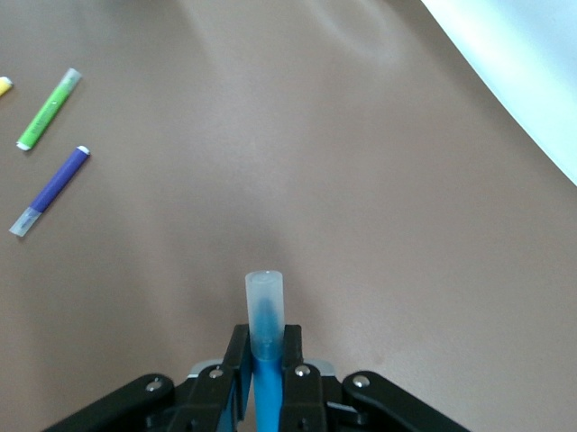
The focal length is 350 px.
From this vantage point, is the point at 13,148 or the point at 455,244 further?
the point at 13,148

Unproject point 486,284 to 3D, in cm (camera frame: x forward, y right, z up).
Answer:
(35.6, 20.1, -6.9)

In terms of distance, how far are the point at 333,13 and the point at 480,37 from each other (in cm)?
20.2

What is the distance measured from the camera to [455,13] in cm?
47.6

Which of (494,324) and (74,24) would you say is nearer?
(494,324)

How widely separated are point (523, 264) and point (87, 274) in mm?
478

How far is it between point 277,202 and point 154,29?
342mm

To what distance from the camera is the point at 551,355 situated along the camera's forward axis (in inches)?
12.99

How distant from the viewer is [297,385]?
0.110 meters

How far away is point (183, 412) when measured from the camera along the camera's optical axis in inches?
3.61

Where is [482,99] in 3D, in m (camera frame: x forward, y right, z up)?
(0.427, 0.237, 0.146)

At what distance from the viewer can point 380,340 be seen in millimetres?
347

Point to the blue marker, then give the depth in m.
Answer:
[263,346], 0.148 m

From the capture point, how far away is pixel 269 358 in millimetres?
149

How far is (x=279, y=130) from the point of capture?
0.438 metres

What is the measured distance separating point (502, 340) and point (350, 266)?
0.162 m

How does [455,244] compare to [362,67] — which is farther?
[362,67]

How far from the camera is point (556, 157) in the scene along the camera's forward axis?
1.293 ft
